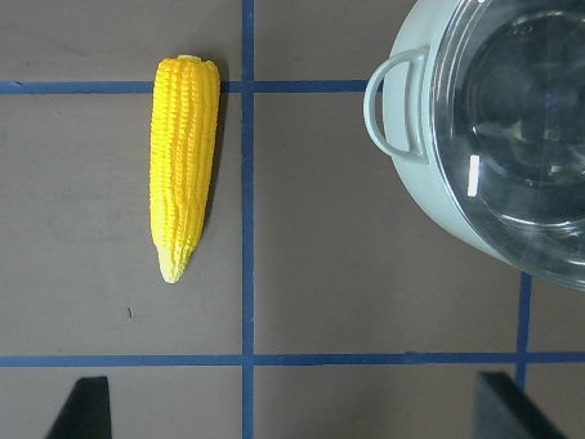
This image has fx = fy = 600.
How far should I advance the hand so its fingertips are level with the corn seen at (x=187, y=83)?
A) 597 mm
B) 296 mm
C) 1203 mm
B

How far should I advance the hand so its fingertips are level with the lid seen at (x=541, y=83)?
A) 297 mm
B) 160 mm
A

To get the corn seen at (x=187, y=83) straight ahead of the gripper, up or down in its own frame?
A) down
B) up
B

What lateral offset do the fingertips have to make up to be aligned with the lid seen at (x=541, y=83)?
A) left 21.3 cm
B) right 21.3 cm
B

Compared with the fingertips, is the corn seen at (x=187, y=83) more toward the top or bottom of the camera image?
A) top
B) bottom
A

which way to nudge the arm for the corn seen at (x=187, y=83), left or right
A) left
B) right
A

